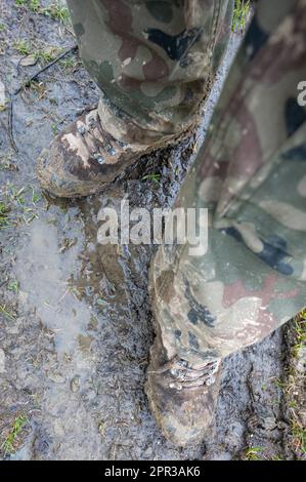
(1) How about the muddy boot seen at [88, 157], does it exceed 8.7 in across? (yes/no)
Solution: no
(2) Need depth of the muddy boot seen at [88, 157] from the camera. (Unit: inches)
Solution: around 44.4 in
